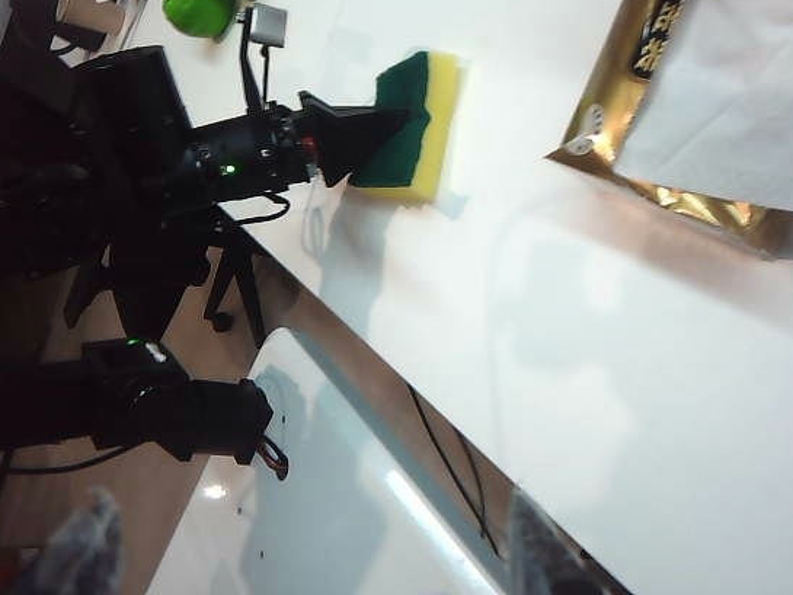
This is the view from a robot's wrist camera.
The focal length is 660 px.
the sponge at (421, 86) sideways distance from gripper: right 3.1 cm
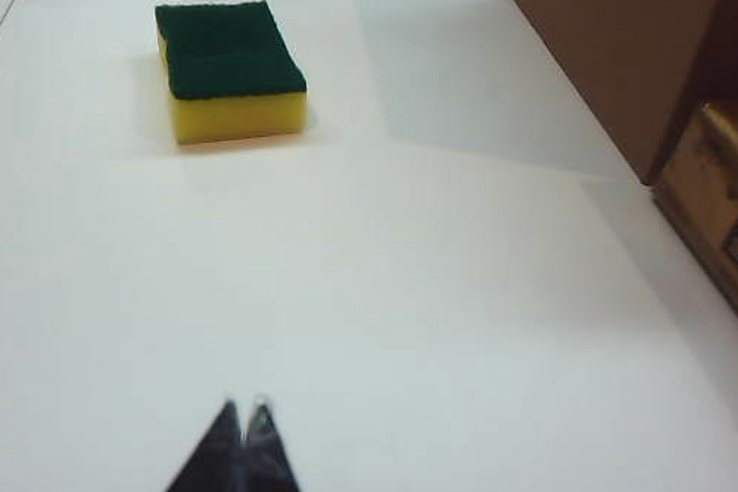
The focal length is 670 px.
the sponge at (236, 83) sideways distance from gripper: left 3.1 cm
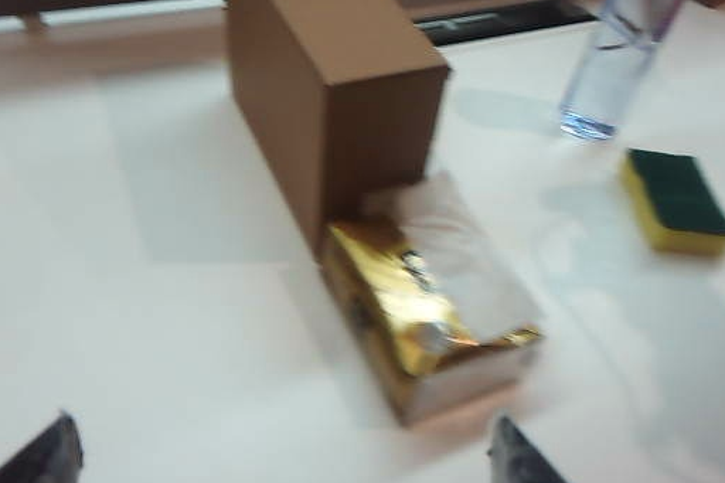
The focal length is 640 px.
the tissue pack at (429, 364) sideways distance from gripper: right 5.8 cm
